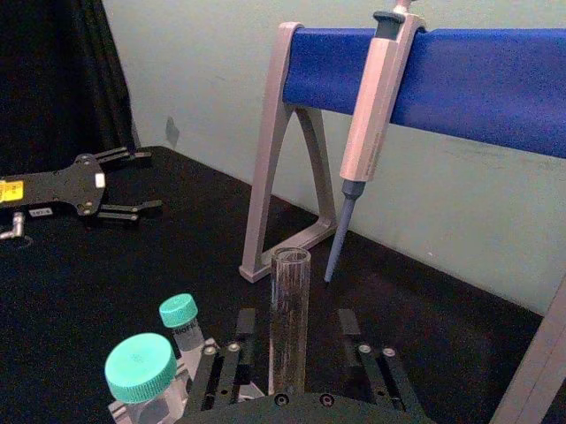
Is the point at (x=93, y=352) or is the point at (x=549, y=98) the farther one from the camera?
That's the point at (x=93, y=352).
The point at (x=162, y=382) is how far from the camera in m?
The camera is 0.175m from the point at (x=162, y=382).
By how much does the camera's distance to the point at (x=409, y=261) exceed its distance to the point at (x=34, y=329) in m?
Looks like 0.079m.
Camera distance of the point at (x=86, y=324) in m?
Close to 0.366m.
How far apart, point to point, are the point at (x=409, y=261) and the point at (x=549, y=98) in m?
Somewhere around 0.275m.
